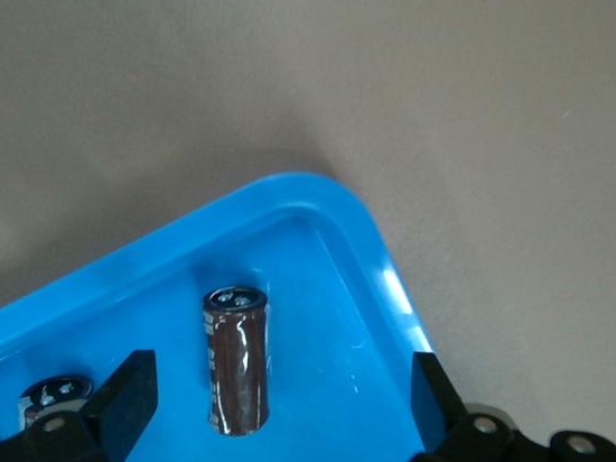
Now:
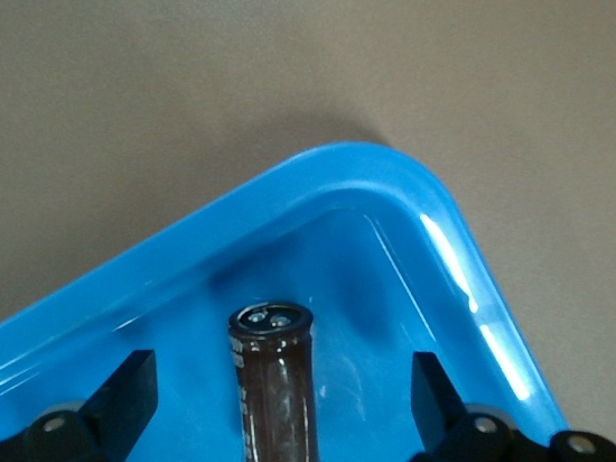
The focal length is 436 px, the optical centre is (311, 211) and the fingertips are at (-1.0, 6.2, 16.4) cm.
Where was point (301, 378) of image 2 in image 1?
[256, 343]
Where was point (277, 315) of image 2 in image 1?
[240, 296]
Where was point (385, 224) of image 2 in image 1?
[328, 235]
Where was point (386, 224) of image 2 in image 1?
[329, 235]
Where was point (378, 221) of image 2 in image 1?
[322, 231]
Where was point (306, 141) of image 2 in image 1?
[268, 166]
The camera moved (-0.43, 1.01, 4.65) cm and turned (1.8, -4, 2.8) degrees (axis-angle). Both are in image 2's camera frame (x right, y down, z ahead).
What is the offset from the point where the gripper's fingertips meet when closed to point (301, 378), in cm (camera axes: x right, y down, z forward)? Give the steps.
In image 1: (256, 343)
Lens distortion: small
With the camera's turn undone = (256, 343) rotated by (-1.8, 4, -2.8) degrees = (293, 359)
Disparity in y = 359 - 378 = -19 px
Pixels from centre = 359 - 211 = 148 px
Depth = (focal length × move down - pixels from centre × move ahead) / disparity = (436 × 1.01 - 148 × 4.65) / (-19) = (440.36 - 688.2) / (-19) = -247.84 / (-19) = 13.0 cm
Right of the camera = (x - centre x) × depth / focal length = (301 - 311) × 13.0 / 436 = -0.3 cm
Down from the camera = (y - centre y) × depth / focal length = (378 - 211) × 13.0 / 436 = 5.0 cm
From the fingertips = (right, down, depth) - fingertips = (-0.3, 5.0, 13.0) - (-1.0, 6.2, 16.4) = (0.7, -1.2, -3.4) cm
Between the fingers? maybe
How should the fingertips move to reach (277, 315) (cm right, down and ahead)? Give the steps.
In image 1: (240, 296)
Lens distortion: small
With the camera's turn undone = (240, 296) rotated by (-1.8, 4, -2.8) degrees = (275, 312)
Disparity in y = 312 - 315 = -3 px, too small to triangulate
Estimated depth ≈ 14.7 cm
Right of the camera = (x - centre x) × depth / focal length = (277 - 311) × 14.7 / 436 = -1.1 cm
Down from the camera = (y - centre y) × depth / focal length = (315 - 211) × 14.7 / 436 = 3.5 cm
From the fingertips = (right, down, depth) - fingertips = (-1.1, 3.5, 14.7) - (-1.0, 6.2, 16.4) = (-0.1, -2.7, -1.7) cm
Between the fingers? no
